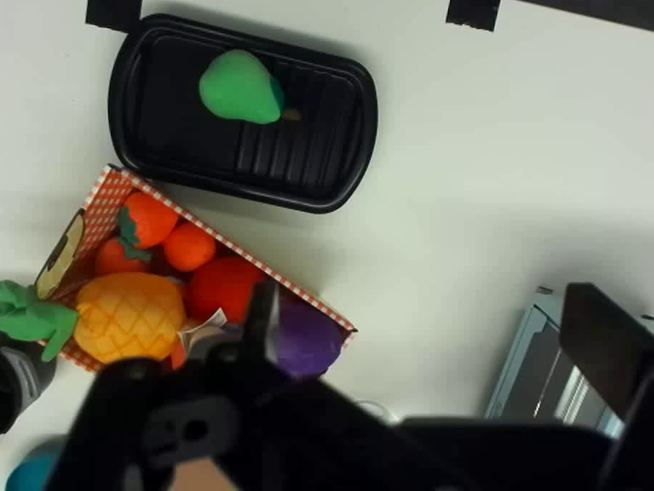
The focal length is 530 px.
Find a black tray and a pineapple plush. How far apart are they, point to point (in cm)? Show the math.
Black tray: pixel (287, 164), depth ≈ 54.0 cm
Pineapple plush: pixel (130, 302), depth ≈ 45.7 cm
Gap across the image ≈ 18.5 cm
Depth gap = 54.0 - 45.7 = 8.3 cm
Total distance = √(gap across the image² + depth gap²) = √(18.5² + 8.3²) = 20.3 cm
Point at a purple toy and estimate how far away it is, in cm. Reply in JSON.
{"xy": [312, 337], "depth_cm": 47.0}
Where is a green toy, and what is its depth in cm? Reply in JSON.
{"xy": [34, 320], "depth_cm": 43.9}
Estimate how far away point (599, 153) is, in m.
0.56
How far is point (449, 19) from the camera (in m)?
0.52
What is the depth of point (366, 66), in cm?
53.0
